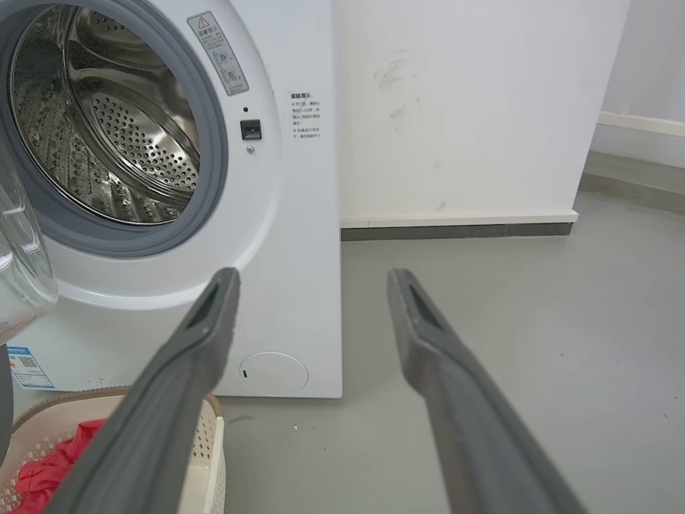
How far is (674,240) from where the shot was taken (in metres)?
1.13

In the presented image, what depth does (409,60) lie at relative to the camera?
0.92m

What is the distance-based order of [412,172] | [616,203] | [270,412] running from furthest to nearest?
1. [616,203]
2. [412,172]
3. [270,412]

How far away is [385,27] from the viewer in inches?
34.50

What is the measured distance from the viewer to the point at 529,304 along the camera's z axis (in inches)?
35.94

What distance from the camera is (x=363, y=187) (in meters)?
1.08

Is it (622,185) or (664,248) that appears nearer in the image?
(664,248)

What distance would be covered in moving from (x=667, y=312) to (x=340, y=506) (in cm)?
83.2

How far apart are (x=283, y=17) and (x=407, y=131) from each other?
693 millimetres

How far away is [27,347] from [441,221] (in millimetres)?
1020

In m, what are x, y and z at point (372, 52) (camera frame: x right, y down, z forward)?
(0.067, -0.484, 0.901)

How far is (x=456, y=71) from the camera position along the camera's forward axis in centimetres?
92.9

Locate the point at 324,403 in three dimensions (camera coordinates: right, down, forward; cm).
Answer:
(-3.6, 26.7, 68.6)

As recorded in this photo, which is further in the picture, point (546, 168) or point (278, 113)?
point (546, 168)

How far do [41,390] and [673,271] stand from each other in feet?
4.87

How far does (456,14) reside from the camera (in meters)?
0.86

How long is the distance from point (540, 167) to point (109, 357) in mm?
1108

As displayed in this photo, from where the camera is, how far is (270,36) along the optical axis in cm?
36.0

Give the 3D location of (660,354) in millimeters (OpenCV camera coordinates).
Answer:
(618, 190, 778)

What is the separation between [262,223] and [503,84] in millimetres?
770

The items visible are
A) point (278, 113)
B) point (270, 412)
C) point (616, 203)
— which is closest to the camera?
point (278, 113)

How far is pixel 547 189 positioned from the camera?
1.09 metres

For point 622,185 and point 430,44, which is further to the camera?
point 622,185
